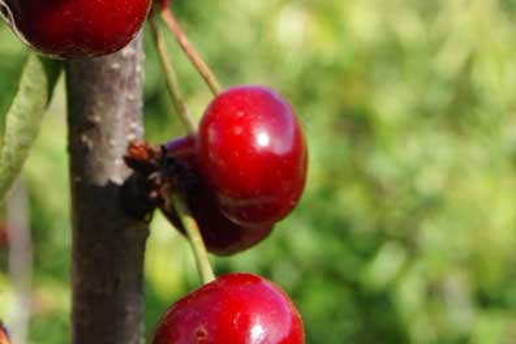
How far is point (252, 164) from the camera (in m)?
0.325
